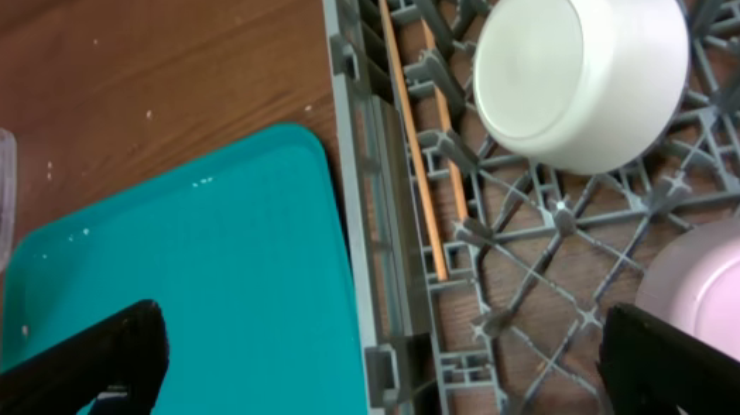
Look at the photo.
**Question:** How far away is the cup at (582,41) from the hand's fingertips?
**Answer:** 17.4 centimetres.

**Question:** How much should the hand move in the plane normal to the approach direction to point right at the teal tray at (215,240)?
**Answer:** Left 15.4 centimetres, down 16.8 centimetres.

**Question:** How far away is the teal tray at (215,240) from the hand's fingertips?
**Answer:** 35.6 centimetres.

